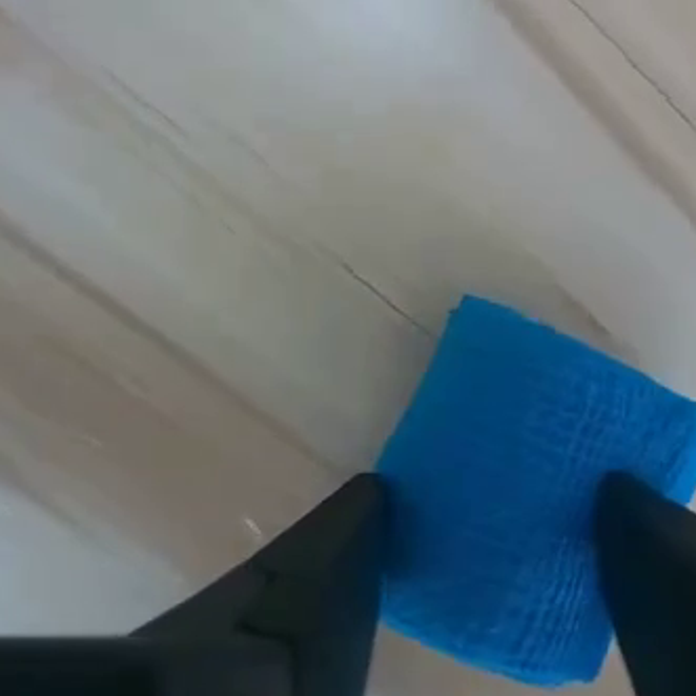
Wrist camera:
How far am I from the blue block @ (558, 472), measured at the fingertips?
14 millimetres
